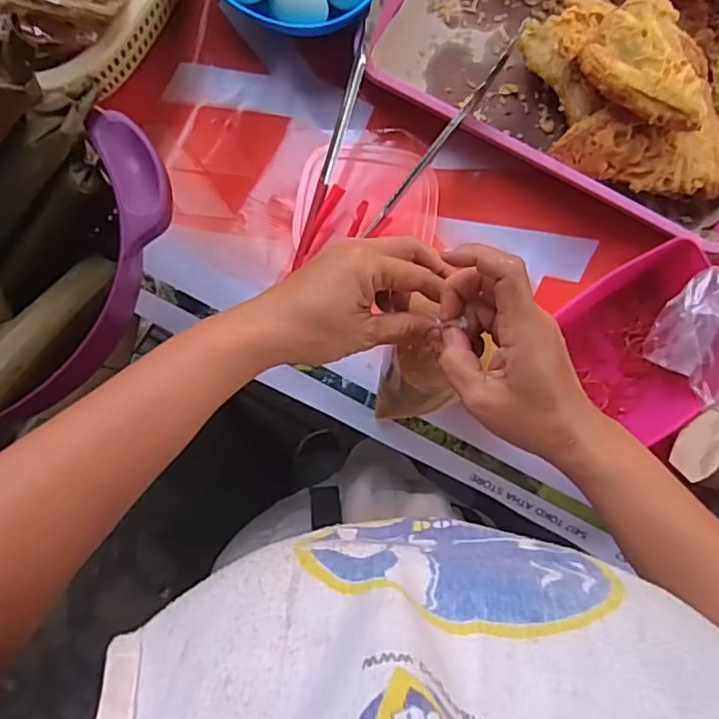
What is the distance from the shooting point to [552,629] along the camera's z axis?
0.229m

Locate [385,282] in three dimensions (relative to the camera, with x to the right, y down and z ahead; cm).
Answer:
(1.6, -4.5, 34.4)

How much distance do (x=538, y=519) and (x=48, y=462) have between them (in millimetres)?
365

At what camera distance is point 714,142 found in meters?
0.467

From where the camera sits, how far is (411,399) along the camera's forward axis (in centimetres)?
46.7

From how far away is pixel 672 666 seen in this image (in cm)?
21.6

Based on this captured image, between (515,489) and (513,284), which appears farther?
(515,489)

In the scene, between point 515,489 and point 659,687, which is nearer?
point 659,687

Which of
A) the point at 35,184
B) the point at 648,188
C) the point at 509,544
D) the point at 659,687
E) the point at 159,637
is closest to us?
the point at 659,687

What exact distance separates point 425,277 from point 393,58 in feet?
0.850

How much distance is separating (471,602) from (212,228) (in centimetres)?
38.0

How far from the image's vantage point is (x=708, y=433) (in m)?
0.432

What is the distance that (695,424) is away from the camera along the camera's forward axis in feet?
1.457

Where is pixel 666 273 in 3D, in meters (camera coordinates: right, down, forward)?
(0.254, -0.071, 0.472)

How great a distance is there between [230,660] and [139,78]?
0.452 meters

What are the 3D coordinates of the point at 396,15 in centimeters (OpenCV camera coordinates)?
(3.1, -29.3, 48.8)

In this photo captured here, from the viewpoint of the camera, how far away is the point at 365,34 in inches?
17.87

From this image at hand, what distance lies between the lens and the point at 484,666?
0.697 ft

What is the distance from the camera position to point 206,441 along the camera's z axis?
4.468 feet

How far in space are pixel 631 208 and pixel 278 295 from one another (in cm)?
29.9

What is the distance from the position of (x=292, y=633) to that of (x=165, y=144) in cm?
41.4

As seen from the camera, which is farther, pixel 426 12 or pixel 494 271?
pixel 426 12

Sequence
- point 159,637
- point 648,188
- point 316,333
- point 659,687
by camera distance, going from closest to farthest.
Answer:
point 659,687 → point 159,637 → point 316,333 → point 648,188
